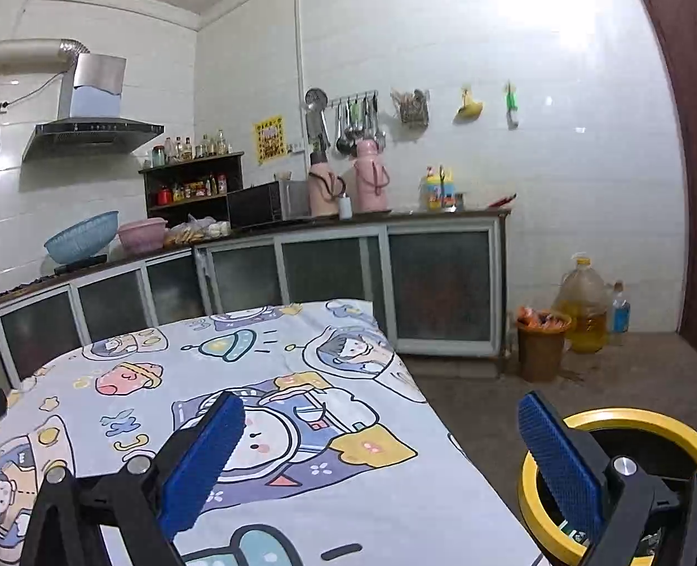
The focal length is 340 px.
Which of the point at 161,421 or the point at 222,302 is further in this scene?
the point at 222,302

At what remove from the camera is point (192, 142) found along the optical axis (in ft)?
8.447

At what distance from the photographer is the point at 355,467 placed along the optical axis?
0.293 metres

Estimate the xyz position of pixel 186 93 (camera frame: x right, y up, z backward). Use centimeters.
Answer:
(-146.5, 166.6, -242.4)

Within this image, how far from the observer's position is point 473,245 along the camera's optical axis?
1313 mm

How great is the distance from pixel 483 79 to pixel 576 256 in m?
1.135

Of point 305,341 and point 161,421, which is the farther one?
point 305,341

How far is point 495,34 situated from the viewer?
4.795ft

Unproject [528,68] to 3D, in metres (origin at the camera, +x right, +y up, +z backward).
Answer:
(0.976, 1.235, -1.441)

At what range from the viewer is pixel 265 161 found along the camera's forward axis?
2.315 m

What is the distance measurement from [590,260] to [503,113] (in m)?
0.961

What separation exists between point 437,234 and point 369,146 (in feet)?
2.501

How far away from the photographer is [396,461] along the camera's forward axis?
295mm

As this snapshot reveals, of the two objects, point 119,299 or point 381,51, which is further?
point 381,51

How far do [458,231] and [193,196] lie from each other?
2046mm

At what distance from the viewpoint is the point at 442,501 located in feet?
0.763

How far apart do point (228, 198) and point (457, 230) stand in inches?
59.12

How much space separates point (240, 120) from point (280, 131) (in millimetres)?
430

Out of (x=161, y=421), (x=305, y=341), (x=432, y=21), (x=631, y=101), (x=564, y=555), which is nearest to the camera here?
(x=564, y=555)

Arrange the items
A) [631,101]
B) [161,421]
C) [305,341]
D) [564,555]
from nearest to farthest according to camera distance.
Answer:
1. [564,555]
2. [161,421]
3. [305,341]
4. [631,101]

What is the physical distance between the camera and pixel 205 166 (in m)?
2.460

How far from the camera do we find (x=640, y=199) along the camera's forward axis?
132.4cm

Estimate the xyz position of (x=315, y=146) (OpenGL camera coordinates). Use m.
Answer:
(-0.230, 0.889, -2.099)
